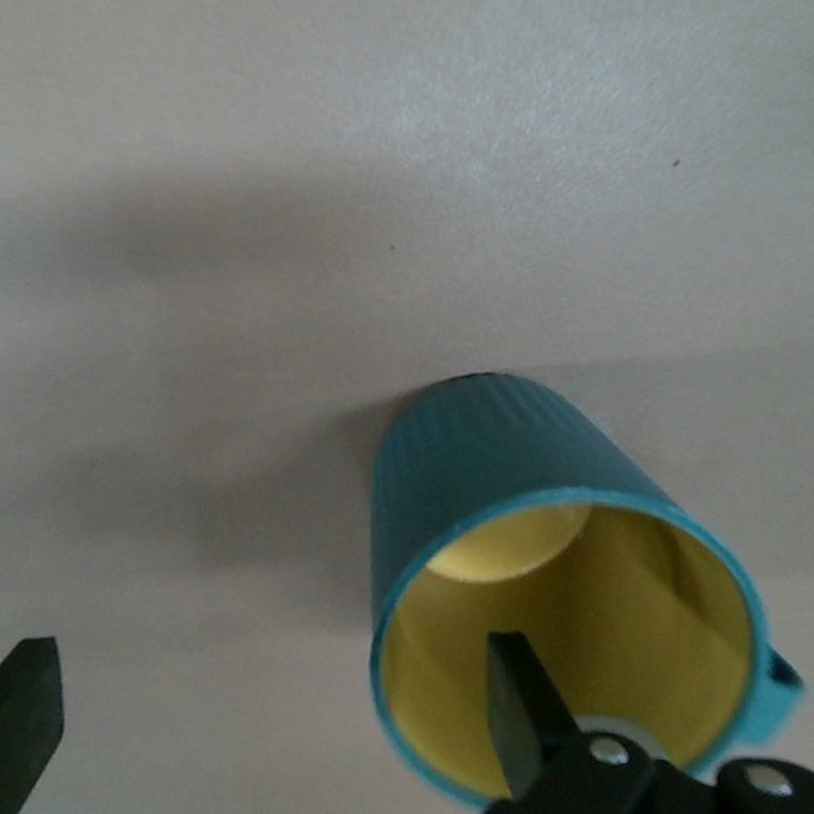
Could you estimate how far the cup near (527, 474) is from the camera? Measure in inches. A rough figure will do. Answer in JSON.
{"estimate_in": 6}
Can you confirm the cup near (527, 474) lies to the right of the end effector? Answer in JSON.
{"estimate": true}
